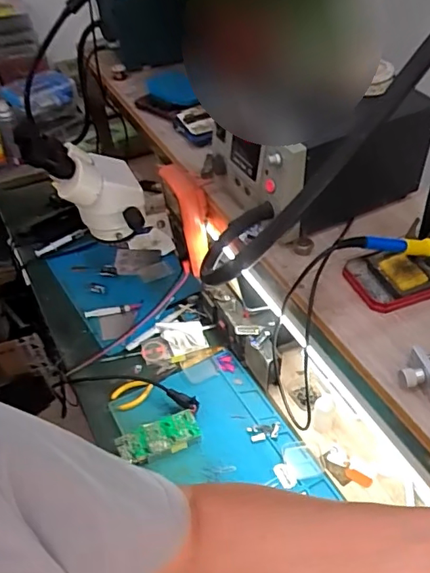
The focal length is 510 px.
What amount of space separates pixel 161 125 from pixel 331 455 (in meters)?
0.652

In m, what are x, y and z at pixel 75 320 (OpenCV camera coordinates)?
(-0.282, 0.075, 1.056)

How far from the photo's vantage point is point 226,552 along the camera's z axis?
361 mm

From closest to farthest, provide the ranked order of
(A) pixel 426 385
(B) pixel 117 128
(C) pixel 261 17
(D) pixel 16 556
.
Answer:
1. (D) pixel 16 556
2. (A) pixel 426 385
3. (C) pixel 261 17
4. (B) pixel 117 128

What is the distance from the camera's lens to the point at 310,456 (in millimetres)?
779

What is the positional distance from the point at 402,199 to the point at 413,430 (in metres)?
0.401

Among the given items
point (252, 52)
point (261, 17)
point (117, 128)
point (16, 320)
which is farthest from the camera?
point (16, 320)

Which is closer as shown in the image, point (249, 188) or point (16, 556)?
point (16, 556)

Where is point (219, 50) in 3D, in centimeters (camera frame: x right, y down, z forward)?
(1.3, -45.3, 109.9)

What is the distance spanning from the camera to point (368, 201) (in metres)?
0.785

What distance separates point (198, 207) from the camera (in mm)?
851

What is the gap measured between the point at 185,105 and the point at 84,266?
0.409m

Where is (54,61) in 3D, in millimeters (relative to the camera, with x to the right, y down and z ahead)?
(-447, -616, 1593)

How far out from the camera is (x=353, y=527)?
0.354 m

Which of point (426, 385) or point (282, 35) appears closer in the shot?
point (426, 385)

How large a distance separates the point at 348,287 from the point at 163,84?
1.967 feet

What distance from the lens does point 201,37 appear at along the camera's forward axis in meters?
1.085

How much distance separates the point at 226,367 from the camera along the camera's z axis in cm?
93.1

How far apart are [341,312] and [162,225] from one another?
49.6 cm

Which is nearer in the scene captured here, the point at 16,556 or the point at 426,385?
the point at 16,556

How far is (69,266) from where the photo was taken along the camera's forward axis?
1.167 meters

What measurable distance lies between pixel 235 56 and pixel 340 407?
724 millimetres

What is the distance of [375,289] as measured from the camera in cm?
64.3
